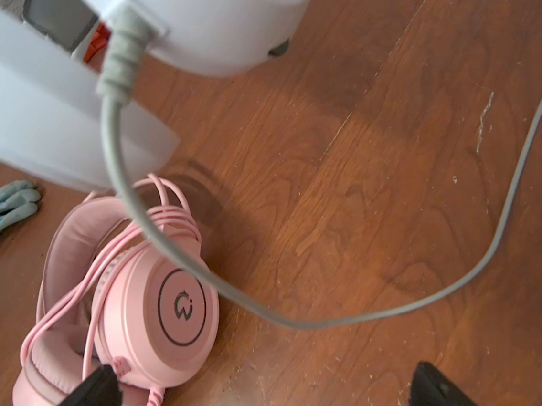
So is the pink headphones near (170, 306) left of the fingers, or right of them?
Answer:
left
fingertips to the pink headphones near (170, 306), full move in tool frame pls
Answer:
left 0.063 m / down 0.081 m / forward 0.112 m
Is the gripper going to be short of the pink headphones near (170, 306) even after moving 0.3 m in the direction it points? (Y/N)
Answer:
N
